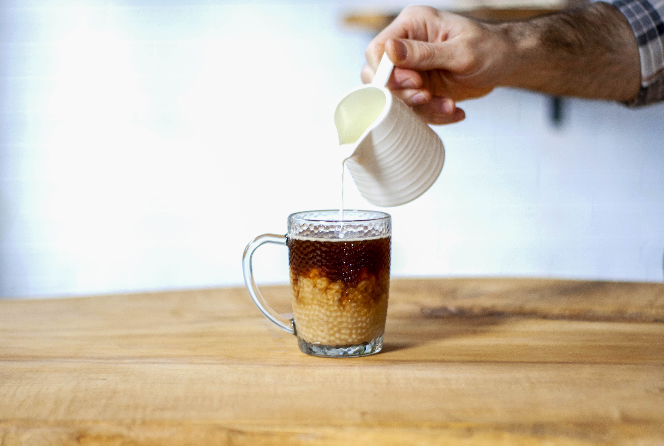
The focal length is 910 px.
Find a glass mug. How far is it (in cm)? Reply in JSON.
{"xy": [332, 280], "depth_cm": 63.2}
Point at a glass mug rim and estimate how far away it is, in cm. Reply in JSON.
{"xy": [337, 220], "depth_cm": 65.7}
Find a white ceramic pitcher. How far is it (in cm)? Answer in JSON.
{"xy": [387, 143], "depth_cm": 64.2}
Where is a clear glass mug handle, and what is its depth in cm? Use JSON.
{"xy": [253, 286], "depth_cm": 68.0}
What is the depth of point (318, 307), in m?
0.638
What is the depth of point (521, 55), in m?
0.866
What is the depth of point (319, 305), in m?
0.638
